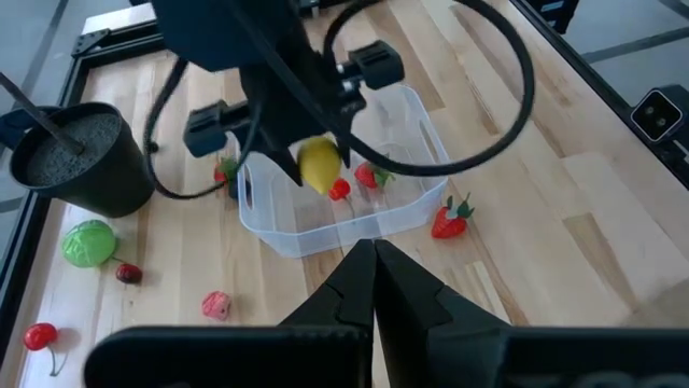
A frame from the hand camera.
<question>Report the distance the black pot at (x=109, y=188) lies ahead of the fingertips along the gripper's heading. In millimetres, please. Roughly is fine.</question>
<answer>264mm</answer>
<question>Along the approach vector, what's the offset from the TCP to the small red fruit at (x=371, y=176) in millimetres? Roughly is fine.</question>
<answer>283mm</answer>
<question>How far does the arm still need to advance before the fingertips are even with the strawberry at (x=450, y=219) in millimetres? Roughly is fine.</question>
<answer>224mm</answer>
<question>In this wrist-cam shot, is the strawberry at (x=450, y=219) on the left or the right side of the fingers?</question>
<answer>right</answer>
<question>How far left/right must the TCP travel to sit in line with the black pot at (x=109, y=188) in millimetres? Roughly is fine.</question>
<answer>274mm left</answer>
